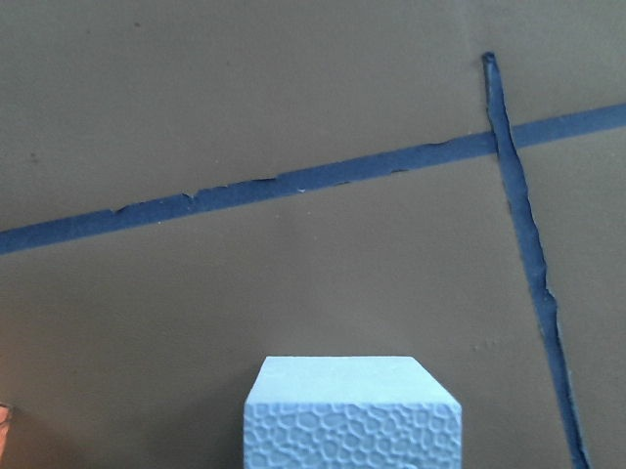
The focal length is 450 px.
The spot at pixel (152,123) appears at a camera distance of 191 mm.
The camera is separated from the spot at pixel (349,405) by 122 mm.
The distance between the lens and the spot at pixel (446,217) is 190 mm.
The estimated depth of the spot at pixel (302,247) from the camera is 188 mm.
The spot at pixel (532,412) has a depth from the camera of 185 mm.
The distance between the lens and the spot at pixel (583,30) is 196 mm.
The camera is separated from the spot at pixel (507,324) by 187 mm.
